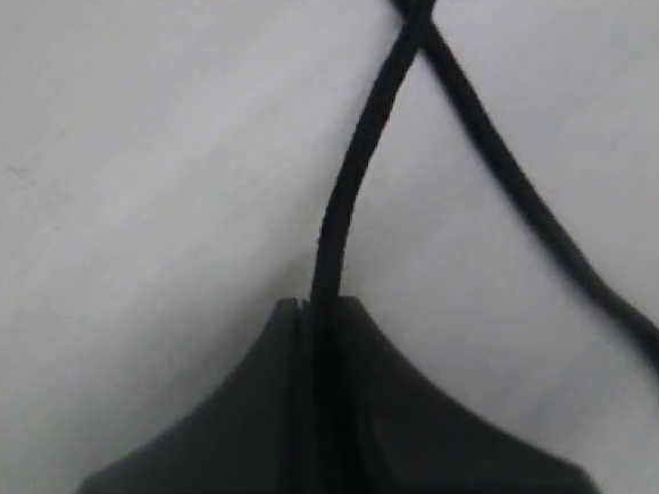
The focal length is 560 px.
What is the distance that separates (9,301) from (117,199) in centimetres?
4.1

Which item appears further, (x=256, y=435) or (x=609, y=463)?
(x=609, y=463)

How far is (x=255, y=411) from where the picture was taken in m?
0.075

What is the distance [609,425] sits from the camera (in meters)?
0.171

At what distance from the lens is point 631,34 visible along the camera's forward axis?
0.166 metres

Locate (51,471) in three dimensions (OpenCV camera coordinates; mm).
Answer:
(-78, 63, 161)

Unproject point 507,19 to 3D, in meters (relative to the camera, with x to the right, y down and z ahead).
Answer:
(0.052, -0.067, 0.164)

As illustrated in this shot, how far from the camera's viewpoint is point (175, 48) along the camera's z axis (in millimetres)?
159

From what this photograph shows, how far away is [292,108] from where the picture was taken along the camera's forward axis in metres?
0.161

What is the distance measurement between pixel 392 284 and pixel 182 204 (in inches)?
2.57

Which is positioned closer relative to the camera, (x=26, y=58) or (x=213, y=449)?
(x=213, y=449)

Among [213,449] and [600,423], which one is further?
[600,423]

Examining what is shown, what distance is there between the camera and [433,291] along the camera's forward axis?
16.6cm

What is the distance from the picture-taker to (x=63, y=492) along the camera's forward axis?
6.35 inches

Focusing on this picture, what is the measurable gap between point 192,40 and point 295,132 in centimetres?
4.0

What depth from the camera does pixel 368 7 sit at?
162 mm

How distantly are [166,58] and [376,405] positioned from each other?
124 millimetres

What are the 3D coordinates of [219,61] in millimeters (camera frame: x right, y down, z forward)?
(-32, -54, 160)

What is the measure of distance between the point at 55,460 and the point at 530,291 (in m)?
0.144

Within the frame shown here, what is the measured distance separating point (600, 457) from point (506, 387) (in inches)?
1.36

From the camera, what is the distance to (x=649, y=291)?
0.556 feet
